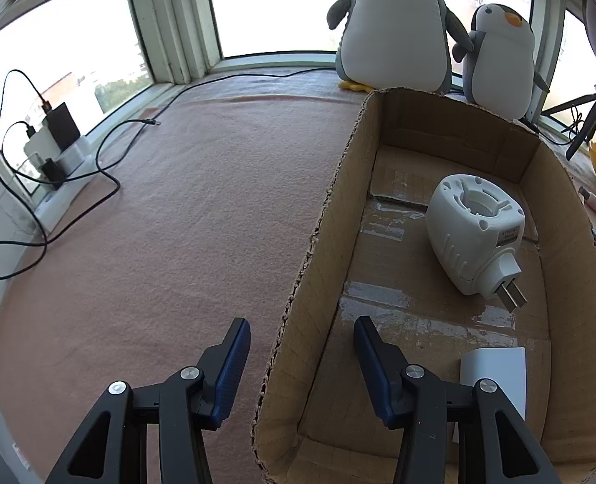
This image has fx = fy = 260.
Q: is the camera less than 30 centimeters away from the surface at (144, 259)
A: yep
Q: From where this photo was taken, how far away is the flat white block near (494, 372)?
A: 8.1 centimeters
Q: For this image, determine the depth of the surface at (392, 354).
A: 8.4 centimeters
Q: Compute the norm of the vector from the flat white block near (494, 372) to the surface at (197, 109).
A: 43.9 centimeters
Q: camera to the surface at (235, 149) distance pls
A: 24.6 centimeters
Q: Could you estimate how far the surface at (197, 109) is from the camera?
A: 33.5 centimeters
